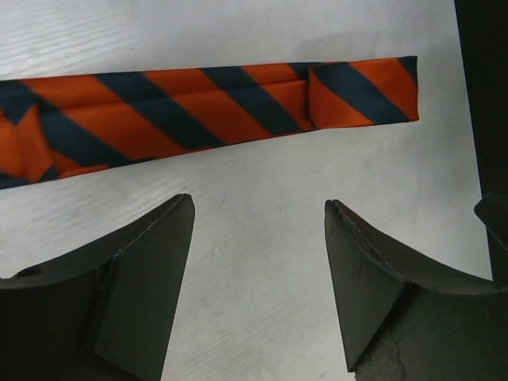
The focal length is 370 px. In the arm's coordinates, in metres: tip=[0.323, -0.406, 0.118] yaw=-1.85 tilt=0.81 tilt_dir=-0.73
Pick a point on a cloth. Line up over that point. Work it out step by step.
Cloth: at (52, 127)
Going straight down, the gripper lands at: (202, 165)
Gap right in the picture ~ -0.081 m
Gap up in the picture ~ 0.028 m
Picture right, in the arm's axes = (cos(yaw), sin(yaw)) = (cos(-1.85), sin(-1.85)) = (-0.276, -0.961)
Picture up, in the arm's axes = (-sin(yaw), cos(yaw)) = (0.961, -0.276)
Move = gap right * picture right + gap up * picture up = -0.081 * (-0.276, -0.961) + 0.028 * (0.961, -0.276) = (0.049, 0.070) m
Goal = tip + move = (0.323, -0.406) + (0.049, 0.070) = (0.372, -0.336) m
Length of the move = sqrt(0.049**2 + 0.070**2) = 0.085 m
Lined up to begin with (within 0.02 m)? 0.085 >= 0.02, so no
